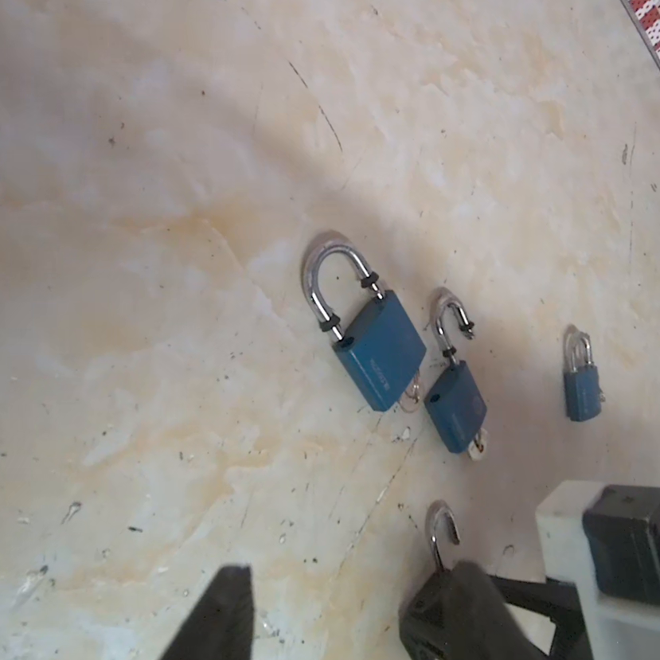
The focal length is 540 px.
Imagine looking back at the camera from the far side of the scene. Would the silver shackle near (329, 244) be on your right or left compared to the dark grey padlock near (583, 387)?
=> right
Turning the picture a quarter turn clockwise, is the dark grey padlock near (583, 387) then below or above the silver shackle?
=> below
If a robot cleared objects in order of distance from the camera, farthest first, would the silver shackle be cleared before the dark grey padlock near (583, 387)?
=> no
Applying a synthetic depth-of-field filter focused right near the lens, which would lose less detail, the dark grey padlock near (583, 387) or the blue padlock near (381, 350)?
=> the blue padlock
